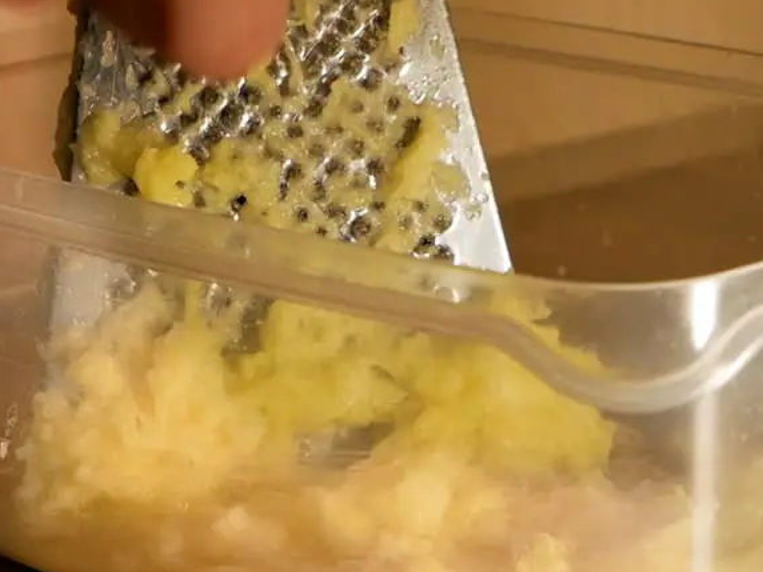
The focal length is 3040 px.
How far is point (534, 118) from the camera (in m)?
0.806
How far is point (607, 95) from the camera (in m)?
0.783
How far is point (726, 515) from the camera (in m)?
0.520
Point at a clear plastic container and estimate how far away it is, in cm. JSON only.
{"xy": [502, 426], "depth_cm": 56.8}
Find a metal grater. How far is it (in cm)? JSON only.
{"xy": [303, 107], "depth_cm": 66.7}
